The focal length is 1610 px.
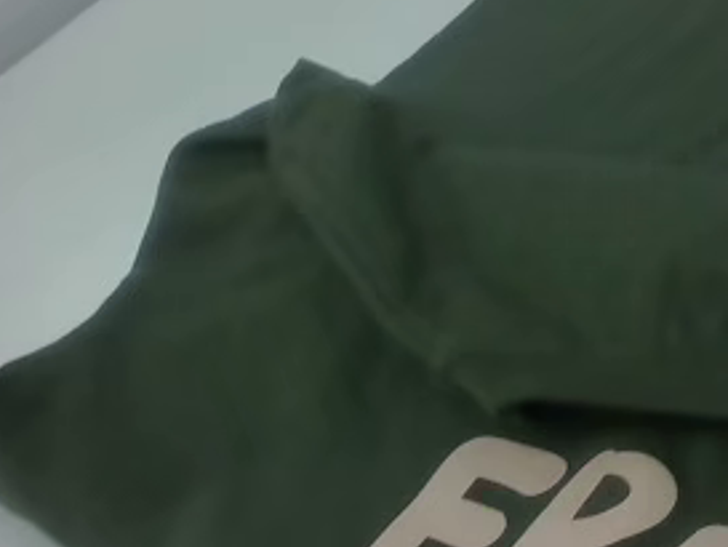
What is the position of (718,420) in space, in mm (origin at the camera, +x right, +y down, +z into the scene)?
(79, 33, 358)

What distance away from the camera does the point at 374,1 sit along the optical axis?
2.227 ft

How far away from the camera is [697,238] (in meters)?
0.420

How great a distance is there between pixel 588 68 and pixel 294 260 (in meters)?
0.121

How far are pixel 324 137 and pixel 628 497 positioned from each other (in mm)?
194

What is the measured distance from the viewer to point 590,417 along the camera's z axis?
38.0 centimetres

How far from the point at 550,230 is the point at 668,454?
0.109 meters

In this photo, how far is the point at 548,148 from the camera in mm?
498

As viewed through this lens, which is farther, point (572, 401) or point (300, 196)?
point (300, 196)

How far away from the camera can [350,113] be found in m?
0.511

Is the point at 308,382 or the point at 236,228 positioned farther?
the point at 236,228

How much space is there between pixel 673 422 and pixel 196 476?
5.53 inches

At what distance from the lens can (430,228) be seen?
1.545 ft

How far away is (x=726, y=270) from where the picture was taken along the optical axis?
15.77 inches

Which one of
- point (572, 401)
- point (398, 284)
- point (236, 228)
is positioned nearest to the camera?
point (572, 401)

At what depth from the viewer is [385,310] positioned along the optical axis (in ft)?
1.464

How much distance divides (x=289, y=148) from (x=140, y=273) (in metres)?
0.066

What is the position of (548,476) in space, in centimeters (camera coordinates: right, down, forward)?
(4.2, 4.7, 37.0)

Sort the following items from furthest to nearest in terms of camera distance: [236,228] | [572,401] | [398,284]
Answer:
1. [236,228]
2. [398,284]
3. [572,401]

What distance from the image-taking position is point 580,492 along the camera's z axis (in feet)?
1.184

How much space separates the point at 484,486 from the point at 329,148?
157 mm

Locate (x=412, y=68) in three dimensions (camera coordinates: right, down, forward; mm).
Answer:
(18, -76, 597)
